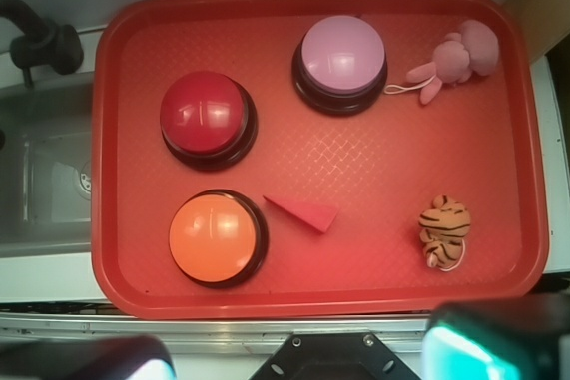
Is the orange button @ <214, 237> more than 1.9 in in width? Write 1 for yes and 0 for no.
1

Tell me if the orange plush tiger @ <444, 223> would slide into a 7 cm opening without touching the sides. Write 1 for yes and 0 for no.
1

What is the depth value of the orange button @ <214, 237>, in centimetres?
26.8

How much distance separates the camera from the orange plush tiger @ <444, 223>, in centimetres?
25.7

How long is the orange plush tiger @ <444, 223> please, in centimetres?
6.0

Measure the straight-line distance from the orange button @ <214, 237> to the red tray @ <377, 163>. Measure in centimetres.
16.2

